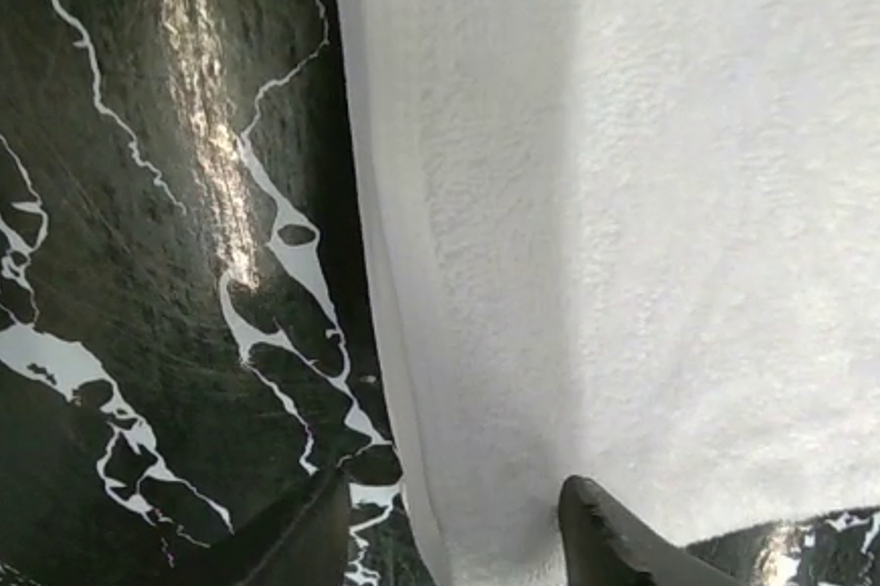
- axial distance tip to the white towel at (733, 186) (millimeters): 47
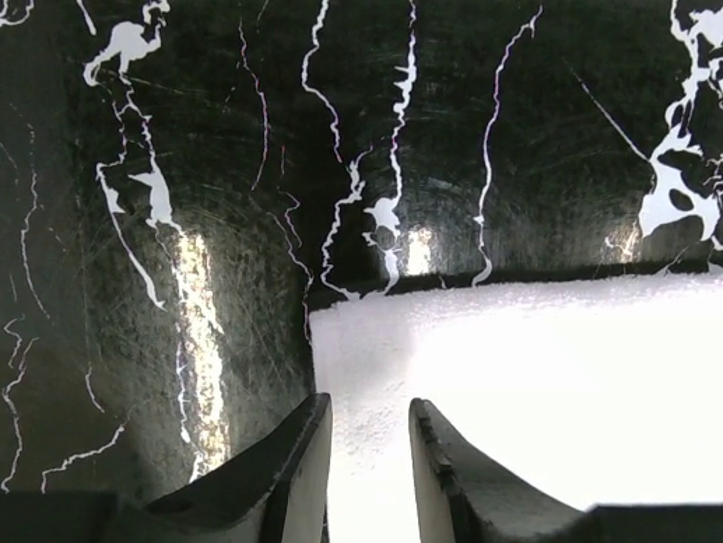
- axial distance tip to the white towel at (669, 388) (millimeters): 27
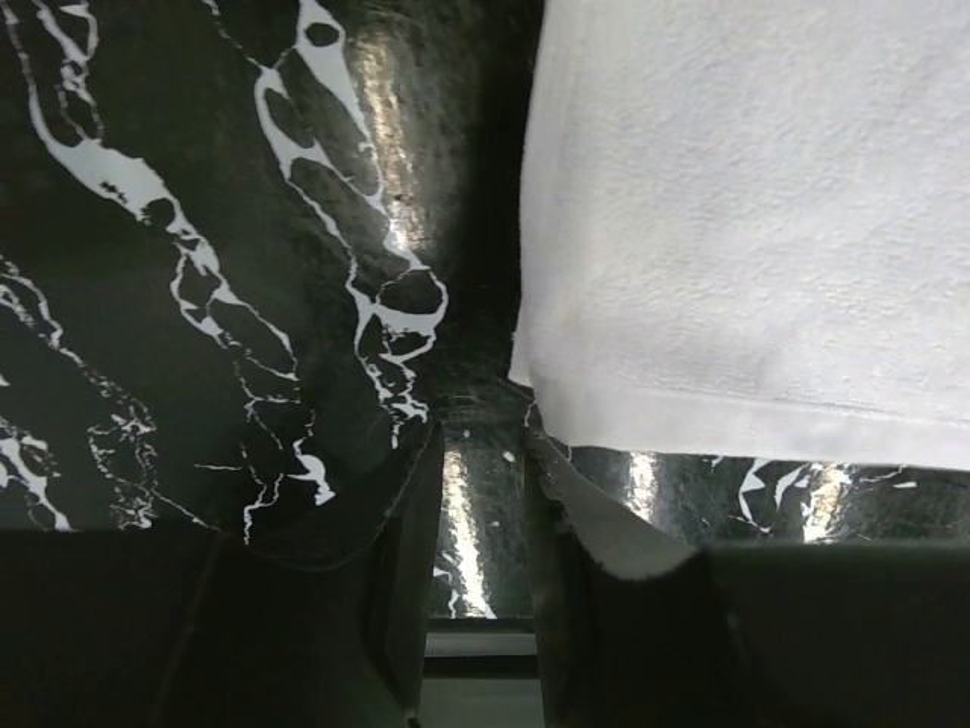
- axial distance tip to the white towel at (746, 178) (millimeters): 31
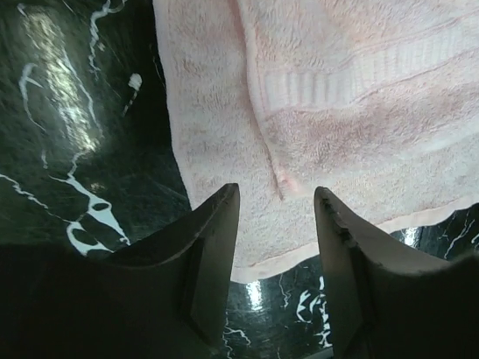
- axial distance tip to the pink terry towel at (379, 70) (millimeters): 69
